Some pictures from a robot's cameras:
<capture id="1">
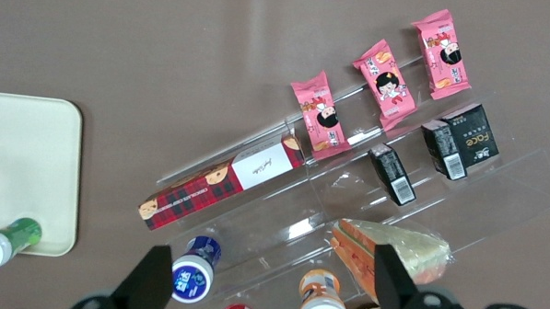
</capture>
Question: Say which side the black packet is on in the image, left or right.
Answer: Right.

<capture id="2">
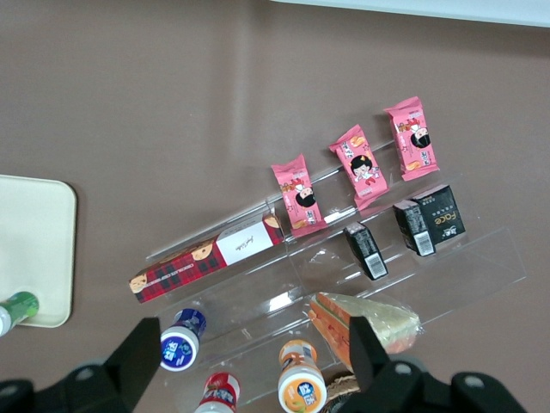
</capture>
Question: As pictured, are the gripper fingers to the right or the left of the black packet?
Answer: Left.

